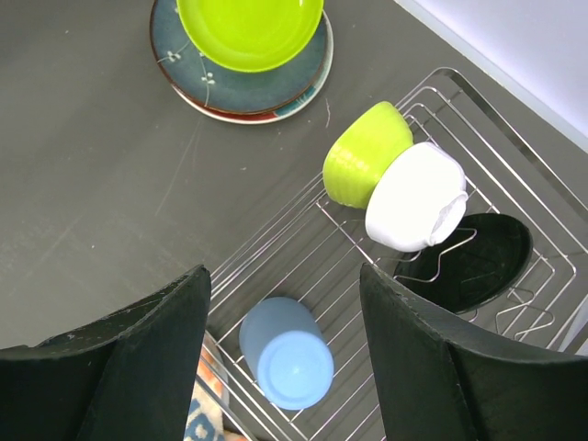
> Depth of the dark dish at pixel column 473, row 262 from the viewer?
About 0.371 m
> need distance the lime-green bowl at pixel column 367, row 152 to the light blue cup at pixel column 286, row 351
About 0.182 m
> depth check: the light blue cup at pixel column 286, row 351 vs the spot at pixel column 553, row 149, which is farther
The spot at pixel column 553, row 149
> Between the spot at pixel column 16, row 287 and the lime-green bowl at pixel column 367, row 152, which is nearer the lens?
The lime-green bowl at pixel column 367, row 152
> At what distance from the camera does the spot at pixel column 86, row 179 appear?
About 0.422 m
> Checking: how far is the spot at pixel column 542, row 272 from my camera right now?
About 0.479 m
> How much farther off is the spot at pixel column 474, row 120 than the small white bowl at pixel column 415, row 195?
About 0.187 m
> Determine whether the spot at pixel column 298, row 48 is located at a distance greater than 0.6 m from the camera. Answer yes or no.
No
